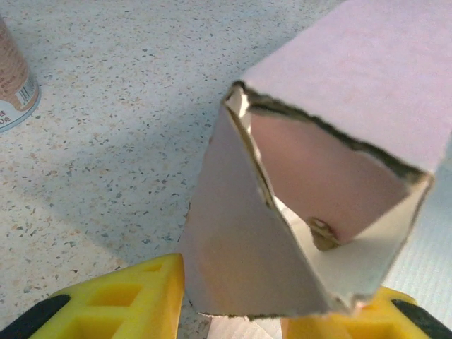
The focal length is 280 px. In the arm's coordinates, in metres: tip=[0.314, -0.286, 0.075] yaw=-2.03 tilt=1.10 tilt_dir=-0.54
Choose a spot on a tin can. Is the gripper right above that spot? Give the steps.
Tin can: at (19, 88)
Spot straight below the gripper: (229, 270)
Error right in the image ≈ -0.136 m
Error up in the image ≈ 0.119 m
Image right, in the arm's axes = (cos(yaw), sin(yaw)) = (cos(-2.03), sin(-2.03)) = (-0.443, -0.896)
Image up, in the arm's axes = (-sin(yaw), cos(yaw)) = (0.896, -0.443)
Move = error right × image right + error up × image up = -0.136 × (-0.443, -0.896) + 0.119 × (0.896, -0.443) = (0.167, 0.069) m
Target = tip + move = (0.314, -0.286) + (0.167, 0.069) = (0.481, -0.217) m
Length of the move = √(0.167² + 0.069²) = 0.181 m
Lined up (within 0.02 m)? 0.181 ≥ 0.02, so no
